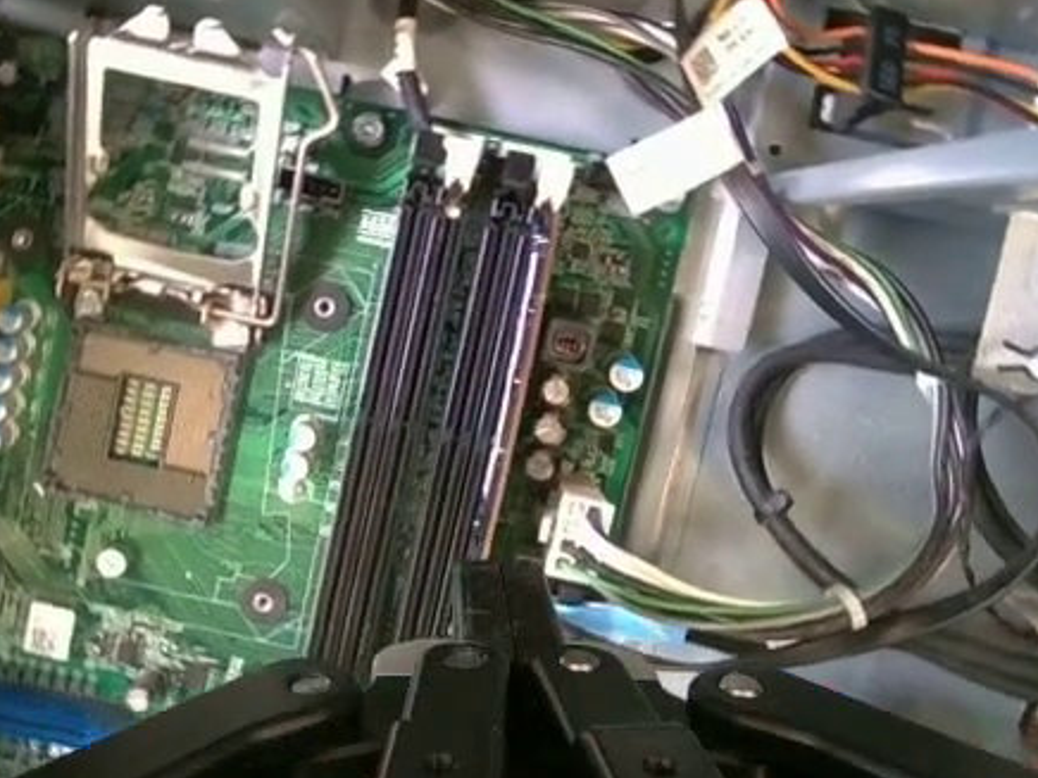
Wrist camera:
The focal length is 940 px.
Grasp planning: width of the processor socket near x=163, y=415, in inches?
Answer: It measures about 1.6 inches.
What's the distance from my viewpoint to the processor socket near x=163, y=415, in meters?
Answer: 0.227 meters.
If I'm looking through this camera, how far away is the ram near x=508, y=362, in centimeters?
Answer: The ram near x=508, y=362 sits about 22.1 centimeters away.
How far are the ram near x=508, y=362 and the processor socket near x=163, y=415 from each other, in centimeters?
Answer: Approximately 8.4 centimeters.
